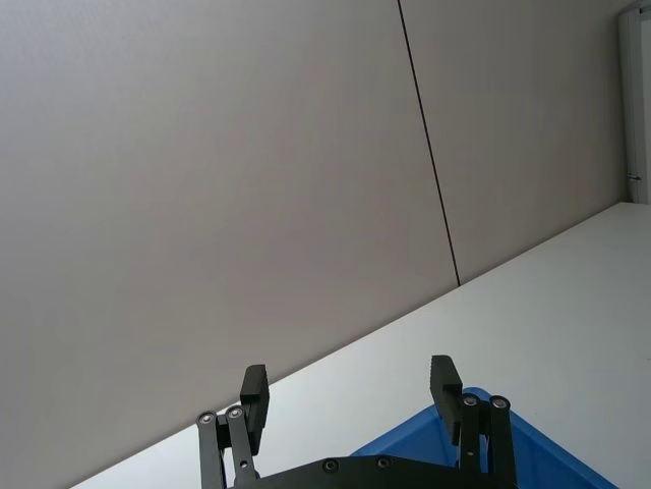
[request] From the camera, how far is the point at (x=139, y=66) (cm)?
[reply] 45.5
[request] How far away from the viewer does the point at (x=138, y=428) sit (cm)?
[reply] 52.3
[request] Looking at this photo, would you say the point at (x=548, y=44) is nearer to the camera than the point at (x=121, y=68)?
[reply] No
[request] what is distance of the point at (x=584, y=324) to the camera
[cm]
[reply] 50.9
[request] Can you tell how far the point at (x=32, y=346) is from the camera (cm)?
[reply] 46.0
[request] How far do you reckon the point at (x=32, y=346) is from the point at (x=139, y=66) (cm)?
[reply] 34.6
